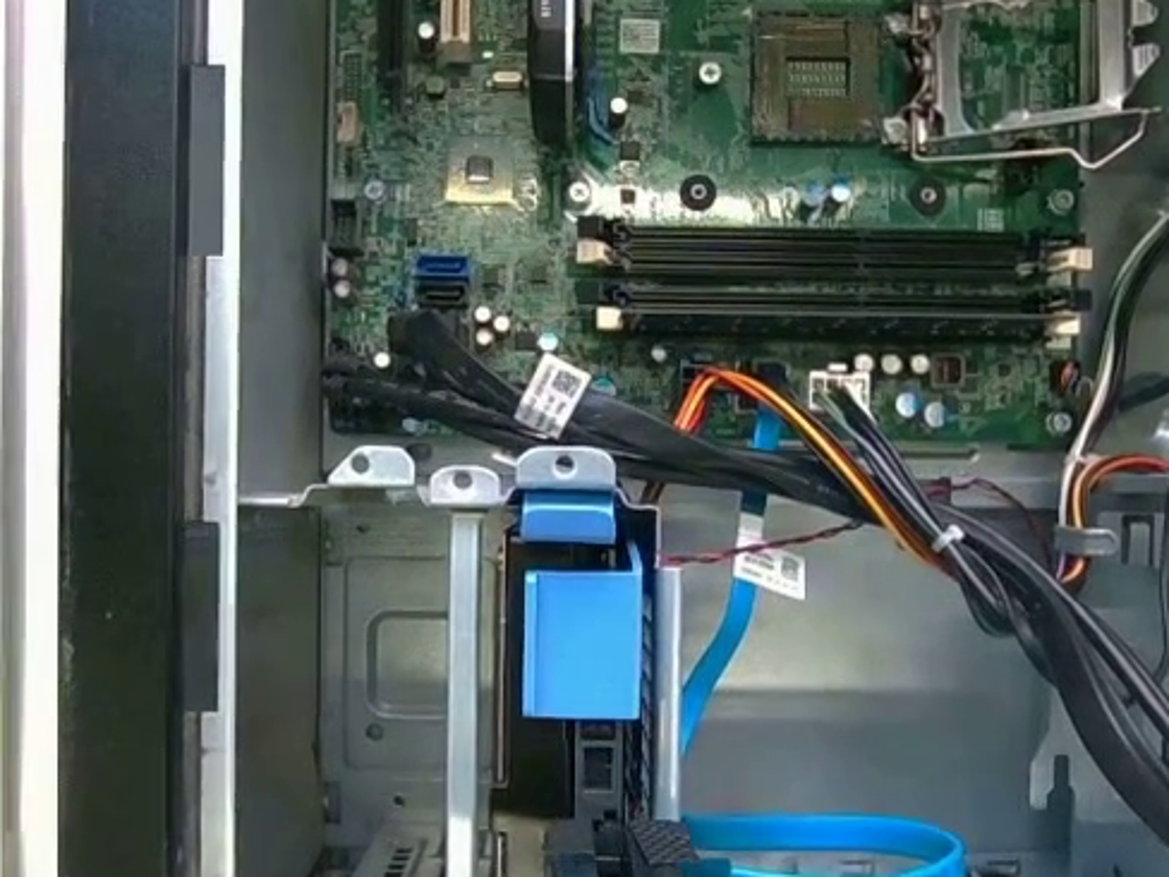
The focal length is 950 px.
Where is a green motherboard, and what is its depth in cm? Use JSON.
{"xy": [739, 32], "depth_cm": 30.8}
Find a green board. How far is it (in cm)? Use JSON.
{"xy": [664, 17], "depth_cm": 30.9}
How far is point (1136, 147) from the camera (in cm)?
29.8
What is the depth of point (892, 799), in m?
0.326
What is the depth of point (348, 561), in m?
0.324
